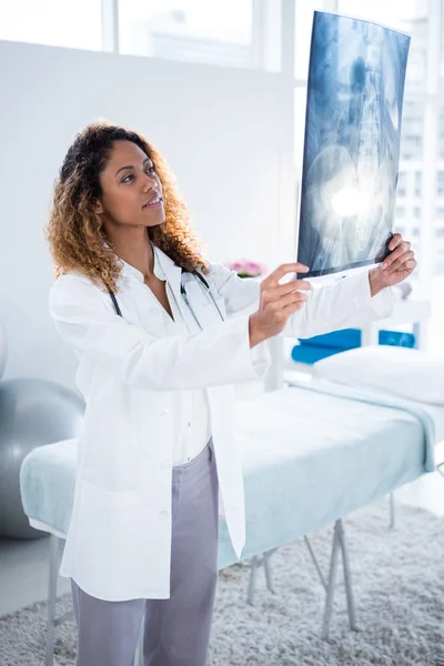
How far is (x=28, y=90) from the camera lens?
330cm

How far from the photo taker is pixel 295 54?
14.8ft

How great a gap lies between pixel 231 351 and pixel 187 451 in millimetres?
325

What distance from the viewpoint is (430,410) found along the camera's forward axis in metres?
2.45

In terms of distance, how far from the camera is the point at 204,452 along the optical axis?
154 cm

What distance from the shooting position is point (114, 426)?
4.71ft

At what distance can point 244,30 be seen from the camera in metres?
4.42

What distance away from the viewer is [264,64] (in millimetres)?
4449

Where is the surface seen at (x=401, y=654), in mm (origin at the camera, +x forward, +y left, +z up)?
(2230, -485, -870)

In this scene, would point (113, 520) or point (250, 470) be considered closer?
point (113, 520)

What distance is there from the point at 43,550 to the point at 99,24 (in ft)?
7.73

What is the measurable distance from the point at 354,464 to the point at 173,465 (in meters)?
0.76

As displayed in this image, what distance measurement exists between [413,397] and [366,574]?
2.07 feet

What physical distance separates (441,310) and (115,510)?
5909 mm

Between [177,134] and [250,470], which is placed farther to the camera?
[177,134]

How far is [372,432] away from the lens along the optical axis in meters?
2.19

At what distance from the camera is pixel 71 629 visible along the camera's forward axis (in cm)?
238

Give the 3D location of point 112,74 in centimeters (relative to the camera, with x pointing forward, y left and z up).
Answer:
(357, 47, 112)

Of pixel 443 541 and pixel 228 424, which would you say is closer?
pixel 228 424

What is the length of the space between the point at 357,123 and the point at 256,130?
9.19 ft

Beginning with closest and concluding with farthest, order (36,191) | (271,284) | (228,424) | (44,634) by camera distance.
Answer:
(271,284) < (228,424) < (44,634) < (36,191)

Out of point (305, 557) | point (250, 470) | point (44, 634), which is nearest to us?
point (250, 470)

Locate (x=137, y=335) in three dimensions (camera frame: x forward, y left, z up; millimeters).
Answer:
(1346, 139, -5)
